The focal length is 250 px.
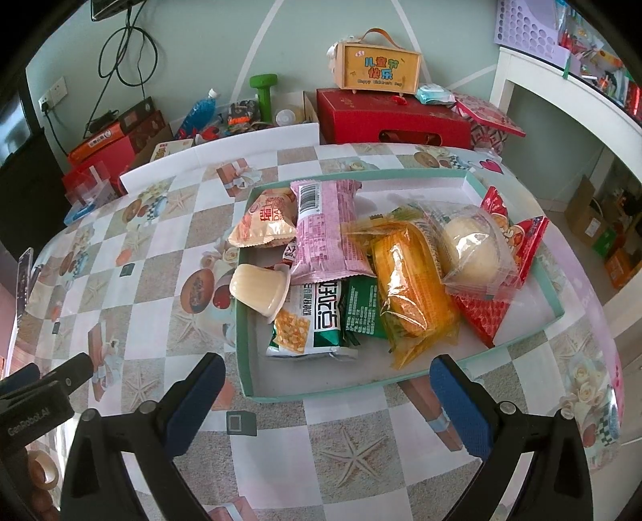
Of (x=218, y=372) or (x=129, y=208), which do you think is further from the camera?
(x=129, y=208)

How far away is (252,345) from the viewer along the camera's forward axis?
0.19 m

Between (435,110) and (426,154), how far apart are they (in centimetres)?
21.9

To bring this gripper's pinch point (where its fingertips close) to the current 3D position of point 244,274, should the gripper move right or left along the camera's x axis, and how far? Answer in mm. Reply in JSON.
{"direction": "left", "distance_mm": 61}

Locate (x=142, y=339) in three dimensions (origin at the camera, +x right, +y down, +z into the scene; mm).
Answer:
(-183, 57, 194)

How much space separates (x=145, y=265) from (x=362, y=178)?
0.29 meters

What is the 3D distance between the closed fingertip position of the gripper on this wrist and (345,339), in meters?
0.04

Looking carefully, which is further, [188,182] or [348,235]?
[188,182]

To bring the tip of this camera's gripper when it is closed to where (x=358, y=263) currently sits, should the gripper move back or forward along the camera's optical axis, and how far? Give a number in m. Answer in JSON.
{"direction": "forward", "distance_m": 0.047}

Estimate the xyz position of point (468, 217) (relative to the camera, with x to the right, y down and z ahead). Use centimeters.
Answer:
(10.7, -4.9, 15.9)

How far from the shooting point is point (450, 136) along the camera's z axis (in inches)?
16.91

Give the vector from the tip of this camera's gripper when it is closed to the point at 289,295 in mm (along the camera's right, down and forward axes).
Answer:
(-28, -27, 58)

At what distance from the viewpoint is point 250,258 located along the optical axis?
227 mm

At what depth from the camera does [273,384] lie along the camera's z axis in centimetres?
17.6

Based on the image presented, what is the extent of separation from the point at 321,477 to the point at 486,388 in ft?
0.48

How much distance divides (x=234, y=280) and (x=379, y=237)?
111 millimetres

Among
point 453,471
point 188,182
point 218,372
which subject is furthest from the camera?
point 188,182

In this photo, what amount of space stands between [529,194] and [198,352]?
1.759 ft

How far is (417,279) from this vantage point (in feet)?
0.48

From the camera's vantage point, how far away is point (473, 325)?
0.17m

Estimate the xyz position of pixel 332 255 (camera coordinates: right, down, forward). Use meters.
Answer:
(0.005, -0.020, 0.174)

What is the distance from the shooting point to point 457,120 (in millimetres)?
411

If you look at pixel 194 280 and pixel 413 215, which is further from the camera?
pixel 194 280

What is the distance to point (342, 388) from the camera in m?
0.17

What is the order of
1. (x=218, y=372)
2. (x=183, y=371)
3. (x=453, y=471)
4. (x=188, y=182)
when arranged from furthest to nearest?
1. (x=188, y=182)
2. (x=183, y=371)
3. (x=453, y=471)
4. (x=218, y=372)

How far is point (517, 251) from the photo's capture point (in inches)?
6.82

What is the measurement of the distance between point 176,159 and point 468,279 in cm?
46.9
